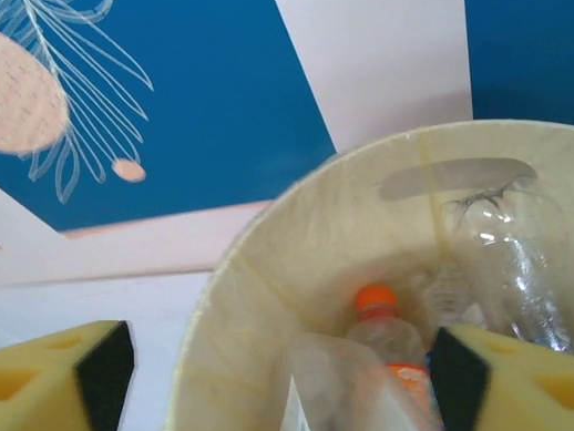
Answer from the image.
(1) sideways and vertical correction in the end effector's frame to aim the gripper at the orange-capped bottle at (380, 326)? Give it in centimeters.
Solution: It's 6.7 centimeters to the right and 14.1 centimeters down.
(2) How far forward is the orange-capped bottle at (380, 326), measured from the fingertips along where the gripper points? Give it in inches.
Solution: Looks like 5.9 inches.
